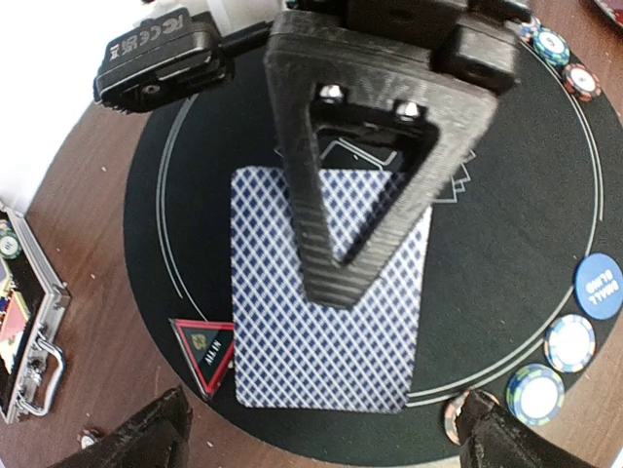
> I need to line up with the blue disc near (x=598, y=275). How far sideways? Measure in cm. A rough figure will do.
20 cm to the right.
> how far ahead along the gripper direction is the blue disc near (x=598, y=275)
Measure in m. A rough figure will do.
Around 0.09 m.
